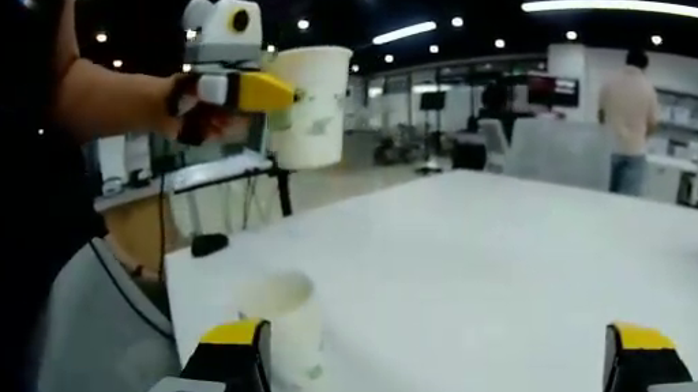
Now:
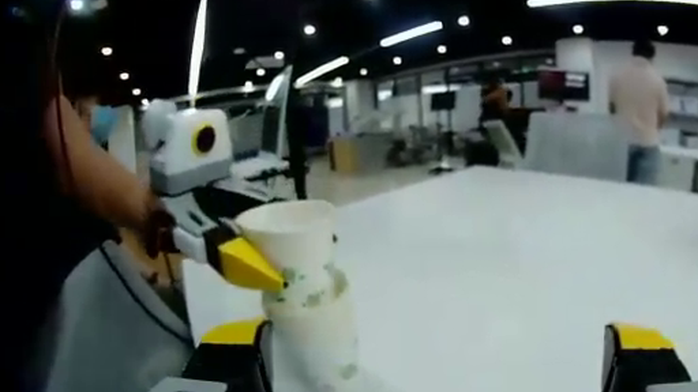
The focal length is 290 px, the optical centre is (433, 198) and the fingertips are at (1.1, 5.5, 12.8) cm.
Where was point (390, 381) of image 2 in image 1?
[381, 379]
